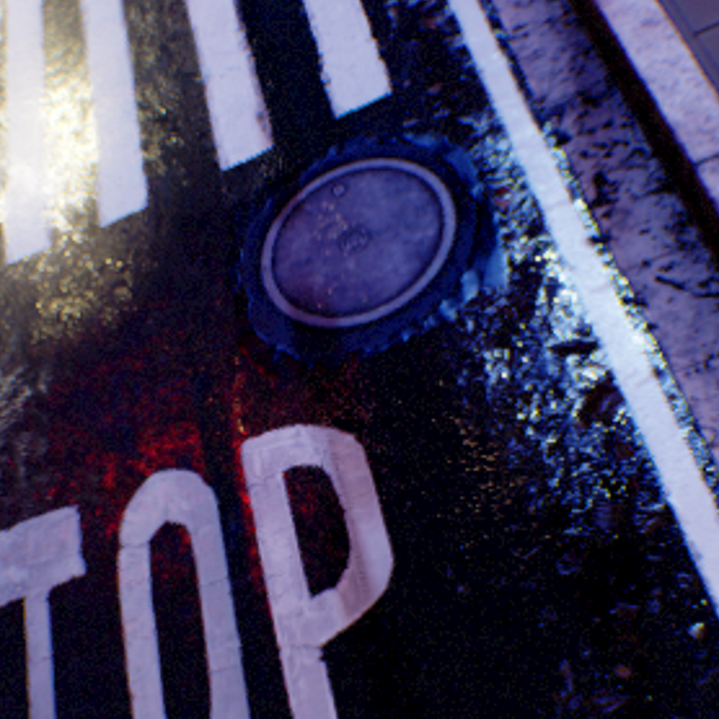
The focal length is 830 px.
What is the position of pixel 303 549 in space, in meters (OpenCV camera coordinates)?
(-0.25, 0.86, 3.57)

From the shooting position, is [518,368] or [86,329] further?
[86,329]

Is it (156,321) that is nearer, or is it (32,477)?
(32,477)

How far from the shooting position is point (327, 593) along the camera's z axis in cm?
343

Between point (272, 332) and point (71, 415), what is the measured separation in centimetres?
122

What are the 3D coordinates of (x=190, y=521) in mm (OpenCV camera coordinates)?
(-816, 788, 3823)

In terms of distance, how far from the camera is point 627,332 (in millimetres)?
3648

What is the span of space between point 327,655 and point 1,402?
254cm

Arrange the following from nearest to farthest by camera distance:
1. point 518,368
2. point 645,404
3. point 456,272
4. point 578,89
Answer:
point 645,404
point 518,368
point 456,272
point 578,89

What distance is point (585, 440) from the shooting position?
345 centimetres

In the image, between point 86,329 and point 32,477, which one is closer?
point 32,477

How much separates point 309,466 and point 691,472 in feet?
5.23

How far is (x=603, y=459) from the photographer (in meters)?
3.39

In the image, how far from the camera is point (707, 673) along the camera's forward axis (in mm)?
2867

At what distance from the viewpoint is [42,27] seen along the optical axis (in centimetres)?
645

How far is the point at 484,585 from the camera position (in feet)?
10.7

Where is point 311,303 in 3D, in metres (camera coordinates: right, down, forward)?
(-0.26, -0.25, 4.27)

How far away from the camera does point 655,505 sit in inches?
127

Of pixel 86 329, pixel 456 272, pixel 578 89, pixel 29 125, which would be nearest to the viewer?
pixel 456 272

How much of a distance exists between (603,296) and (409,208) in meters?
1.13

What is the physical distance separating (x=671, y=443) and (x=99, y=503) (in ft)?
8.72

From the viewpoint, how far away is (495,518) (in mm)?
3388

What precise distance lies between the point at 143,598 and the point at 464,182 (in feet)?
8.47
